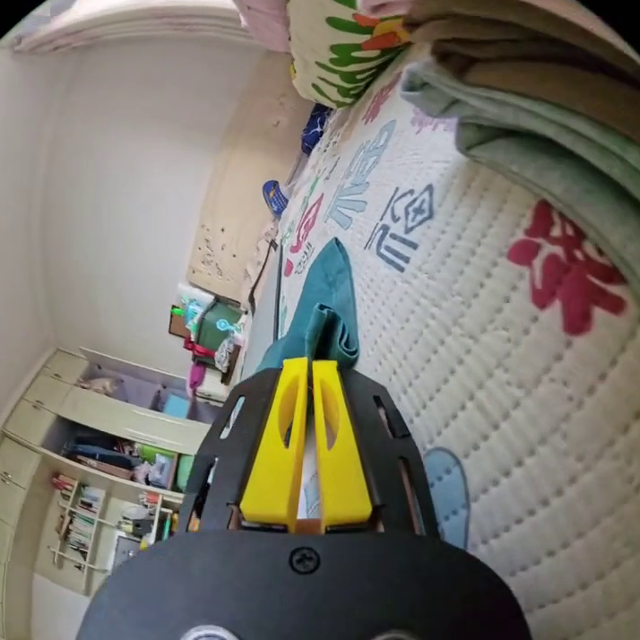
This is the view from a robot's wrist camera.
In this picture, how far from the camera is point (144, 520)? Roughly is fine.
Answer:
1.9 m
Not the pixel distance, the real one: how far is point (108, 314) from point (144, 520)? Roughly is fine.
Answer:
2.8 m
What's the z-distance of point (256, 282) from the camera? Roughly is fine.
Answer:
2.2 m
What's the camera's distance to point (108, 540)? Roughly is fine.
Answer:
1.7 m
